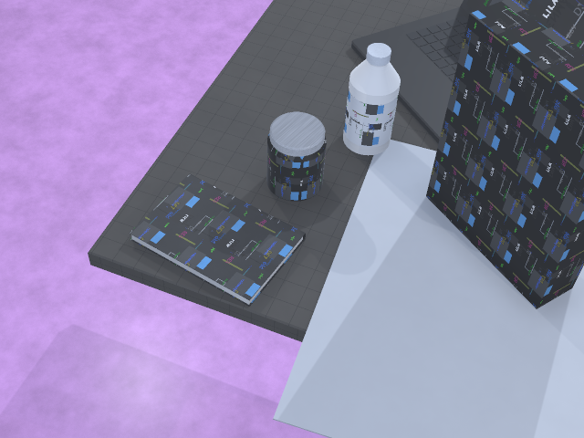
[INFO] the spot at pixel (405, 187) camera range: 1072 millimeters.
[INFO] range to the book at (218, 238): 990 millimeters.
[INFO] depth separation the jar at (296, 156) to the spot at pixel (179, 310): 767 millimeters.
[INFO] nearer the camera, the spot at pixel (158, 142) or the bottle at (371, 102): The bottle at (371, 102).
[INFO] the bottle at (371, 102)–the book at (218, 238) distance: 261 millimeters.
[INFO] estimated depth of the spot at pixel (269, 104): 1172 millimeters.
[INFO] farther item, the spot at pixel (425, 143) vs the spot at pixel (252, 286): The spot at pixel (425, 143).
